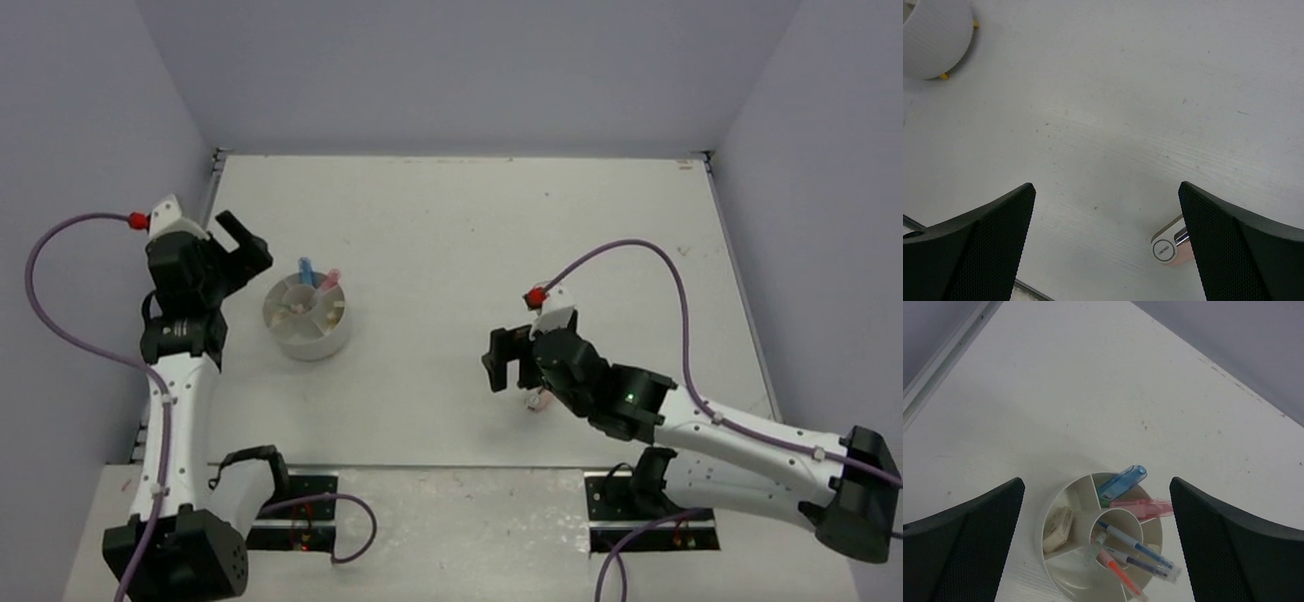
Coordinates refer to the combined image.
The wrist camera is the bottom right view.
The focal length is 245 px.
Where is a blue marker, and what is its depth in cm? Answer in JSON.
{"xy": [1123, 482], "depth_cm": 28.9}
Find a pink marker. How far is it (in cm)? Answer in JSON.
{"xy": [1142, 506], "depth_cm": 30.3}
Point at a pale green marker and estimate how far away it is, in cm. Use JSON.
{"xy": [1094, 549], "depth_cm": 24.4}
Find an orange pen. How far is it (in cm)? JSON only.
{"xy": [1119, 573], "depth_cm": 23.4}
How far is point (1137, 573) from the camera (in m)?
0.289
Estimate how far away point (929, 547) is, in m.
0.073
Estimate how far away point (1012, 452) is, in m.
0.344
